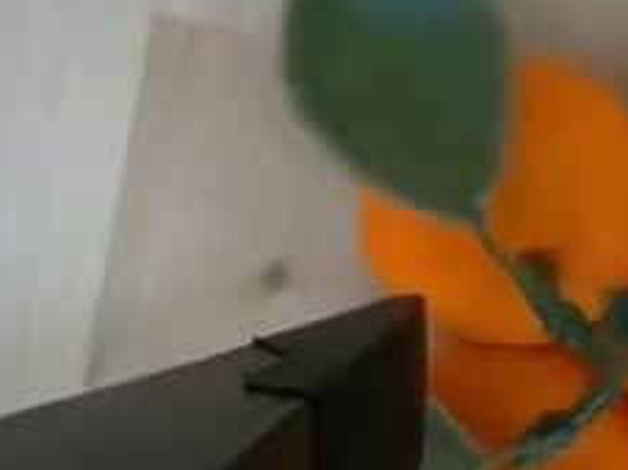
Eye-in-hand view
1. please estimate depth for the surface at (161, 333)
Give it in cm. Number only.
18.2
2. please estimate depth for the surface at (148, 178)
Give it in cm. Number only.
16.9
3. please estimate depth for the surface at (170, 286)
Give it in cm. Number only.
17.8
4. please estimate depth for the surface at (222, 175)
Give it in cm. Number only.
16.8
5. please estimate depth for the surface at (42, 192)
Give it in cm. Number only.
17.1
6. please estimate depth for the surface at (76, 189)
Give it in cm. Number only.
17.1
